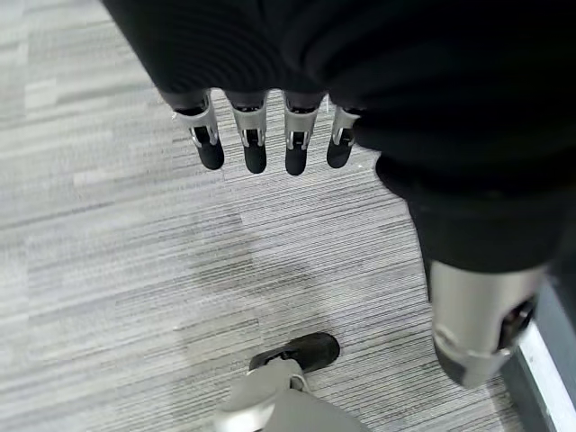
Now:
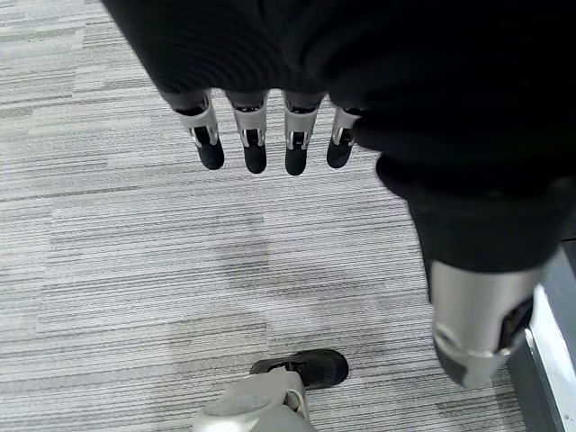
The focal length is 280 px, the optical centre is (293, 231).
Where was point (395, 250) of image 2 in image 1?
[368, 232]
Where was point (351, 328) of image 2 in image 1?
[337, 310]
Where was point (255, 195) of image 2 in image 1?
[230, 197]
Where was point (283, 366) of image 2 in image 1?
[279, 357]
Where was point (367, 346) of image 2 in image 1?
[353, 323]
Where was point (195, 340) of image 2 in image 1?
[193, 346]
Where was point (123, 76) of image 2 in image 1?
[74, 90]
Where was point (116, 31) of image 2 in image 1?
[58, 43]
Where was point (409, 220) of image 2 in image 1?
[378, 202]
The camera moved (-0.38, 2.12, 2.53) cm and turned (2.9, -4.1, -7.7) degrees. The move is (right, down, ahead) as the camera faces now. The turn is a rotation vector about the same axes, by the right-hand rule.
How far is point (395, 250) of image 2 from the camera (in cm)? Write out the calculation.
In image 1: (368, 232)
Lens distortion: small
Corrected for the turn = (368, 232) rotated by (-2.9, 4.1, 7.7) degrees = (388, 258)
Disparity in y = 258 - 250 = 8 px, too small to triangulate
Depth by eye ≈ 62.2 cm
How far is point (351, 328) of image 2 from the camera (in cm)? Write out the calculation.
In image 1: (337, 310)
Lens distortion: small
Corrected for the turn = (337, 310) rotated by (-2.9, 4.1, 7.7) degrees = (346, 333)
Disparity in x = 346 - 351 = -5 px, too small to triangulate
Depth by eye ≈ 56.4 cm
